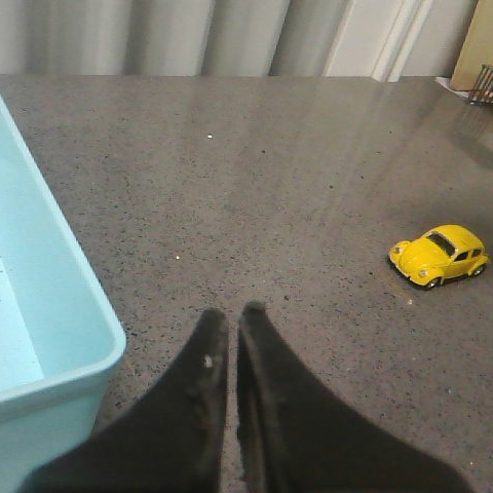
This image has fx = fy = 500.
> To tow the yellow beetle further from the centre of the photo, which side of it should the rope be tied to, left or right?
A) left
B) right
B
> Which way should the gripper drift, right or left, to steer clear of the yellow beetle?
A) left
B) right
A
